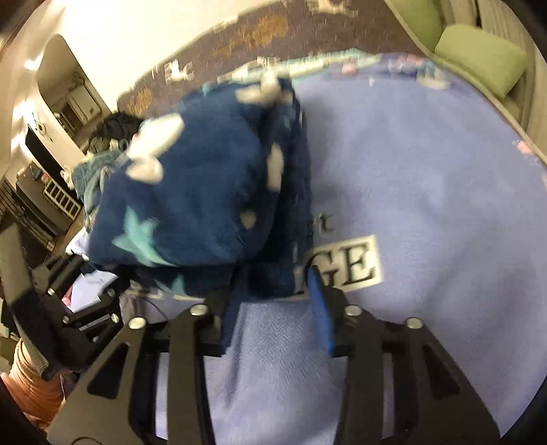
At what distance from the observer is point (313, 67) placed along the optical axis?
2.126 feet

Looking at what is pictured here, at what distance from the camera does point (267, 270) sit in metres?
0.113

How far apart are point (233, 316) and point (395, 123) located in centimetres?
24.7

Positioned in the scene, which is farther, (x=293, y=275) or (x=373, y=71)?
(x=373, y=71)

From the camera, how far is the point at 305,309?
0.120 meters

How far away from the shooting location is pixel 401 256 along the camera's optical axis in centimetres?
11.3

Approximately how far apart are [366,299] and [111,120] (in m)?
1.629

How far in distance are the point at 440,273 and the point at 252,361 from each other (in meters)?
0.129

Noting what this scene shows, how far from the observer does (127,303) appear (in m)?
0.175

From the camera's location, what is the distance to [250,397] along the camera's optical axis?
0.093 metres

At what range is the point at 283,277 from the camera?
0.112m

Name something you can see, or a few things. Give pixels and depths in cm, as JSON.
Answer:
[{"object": "blanket", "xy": [427, 191], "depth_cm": 13.4}]

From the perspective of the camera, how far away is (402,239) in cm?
11.9

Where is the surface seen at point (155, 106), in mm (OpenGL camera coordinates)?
(-780, 727, -1078)

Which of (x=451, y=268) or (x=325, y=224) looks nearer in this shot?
(x=451, y=268)

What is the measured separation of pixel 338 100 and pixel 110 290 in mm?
373

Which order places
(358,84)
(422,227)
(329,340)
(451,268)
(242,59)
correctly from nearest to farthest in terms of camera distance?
(329,340)
(451,268)
(422,227)
(358,84)
(242,59)

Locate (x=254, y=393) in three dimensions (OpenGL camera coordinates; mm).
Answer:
(-12, -107, -94)
